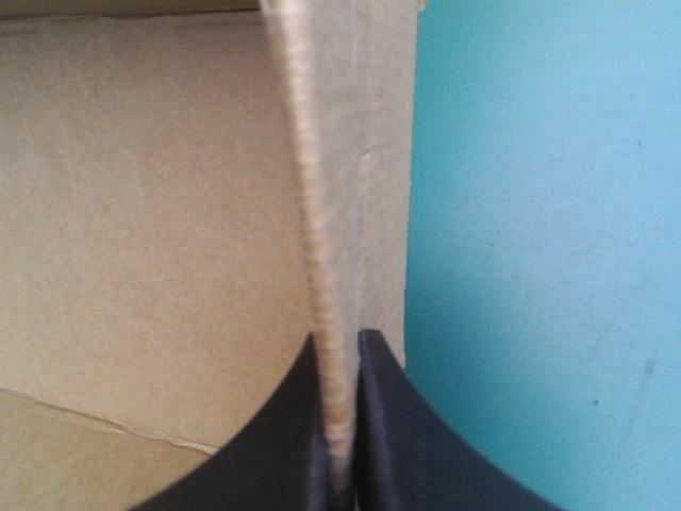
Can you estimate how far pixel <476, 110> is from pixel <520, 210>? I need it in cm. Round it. That's roughly 8 cm.
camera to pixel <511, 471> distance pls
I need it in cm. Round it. About 33 cm from the camera.
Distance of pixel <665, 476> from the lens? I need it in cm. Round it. Depth: 31 cm.
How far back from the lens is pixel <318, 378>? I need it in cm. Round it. Estimated at 9 cm.
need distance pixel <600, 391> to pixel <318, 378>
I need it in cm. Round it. Straight line: 30 cm.
